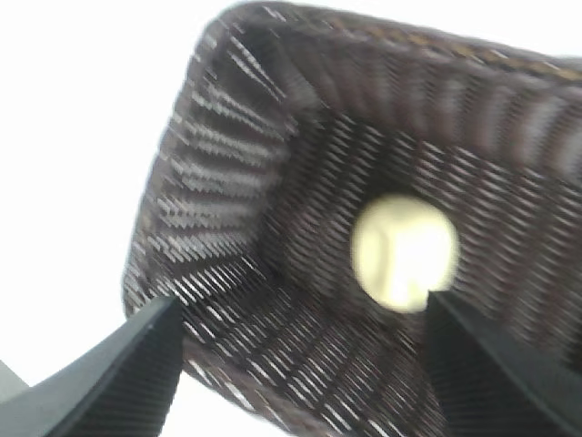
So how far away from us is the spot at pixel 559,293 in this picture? Close to 243 mm.
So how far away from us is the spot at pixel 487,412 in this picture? Close to 88 mm.
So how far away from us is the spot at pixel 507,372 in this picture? Close to 80 mm.
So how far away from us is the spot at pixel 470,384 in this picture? Close to 95 mm.
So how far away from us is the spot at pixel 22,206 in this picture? Close to 390 mm.
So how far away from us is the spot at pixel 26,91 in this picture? Close to 383 mm.
